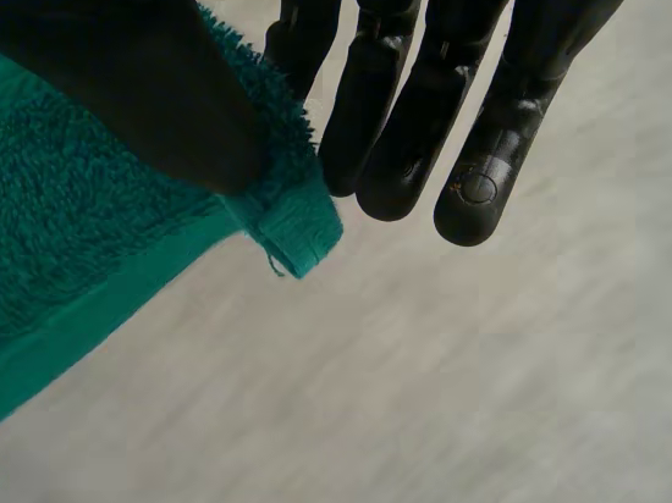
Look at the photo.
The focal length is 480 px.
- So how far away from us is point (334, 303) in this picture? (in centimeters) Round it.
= 57
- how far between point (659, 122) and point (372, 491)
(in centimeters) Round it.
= 65
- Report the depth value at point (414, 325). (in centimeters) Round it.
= 60
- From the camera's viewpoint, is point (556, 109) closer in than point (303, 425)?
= No
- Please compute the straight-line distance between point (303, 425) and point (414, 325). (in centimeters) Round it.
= 18
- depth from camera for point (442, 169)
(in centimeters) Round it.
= 61
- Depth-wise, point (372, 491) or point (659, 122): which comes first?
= point (372, 491)
